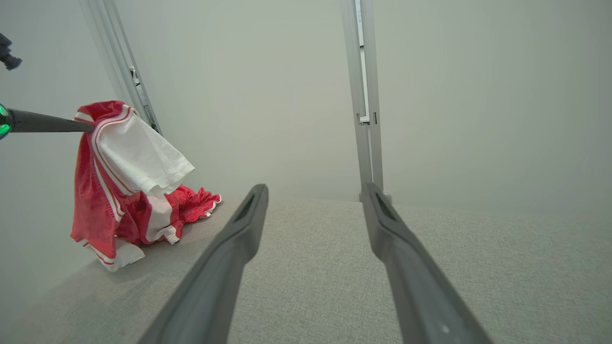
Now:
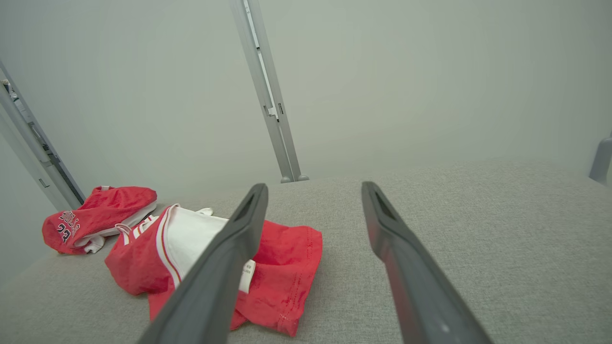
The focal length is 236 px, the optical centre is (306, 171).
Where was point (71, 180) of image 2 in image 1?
hidden
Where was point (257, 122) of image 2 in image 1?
[346, 129]
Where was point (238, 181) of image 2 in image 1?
[314, 186]
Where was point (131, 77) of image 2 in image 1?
[233, 73]
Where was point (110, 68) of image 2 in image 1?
[216, 62]
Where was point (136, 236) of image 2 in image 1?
hidden
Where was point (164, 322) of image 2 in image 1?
on the gripper
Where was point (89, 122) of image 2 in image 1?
[191, 110]
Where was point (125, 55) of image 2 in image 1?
[231, 51]
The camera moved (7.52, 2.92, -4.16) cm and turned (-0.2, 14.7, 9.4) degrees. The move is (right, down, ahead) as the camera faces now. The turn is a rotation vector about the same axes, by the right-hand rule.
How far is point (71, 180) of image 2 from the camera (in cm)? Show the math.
Same point in image 1: hidden, so can't triangulate
Depth by eye ≈ 104.3 cm
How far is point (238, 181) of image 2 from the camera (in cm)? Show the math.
Same point in image 1: (314, 186)
Lens distortion: small
Without the rotation = (314, 186) rotated by (0.2, -14.7, -9.4) degrees = (255, 189)
Parallax in x = 255 - 238 = 17 px
Pixels from centre = 255 - 306 = -51 px
Depth = (focal length · move right - pixels from centre · move ahead) / parallax = (236 · 7.52 - (-51) · (-4.16)) / 17 = (1774.72 - 212.16) / 17 = 1562.56 / 17 = 91.9 cm
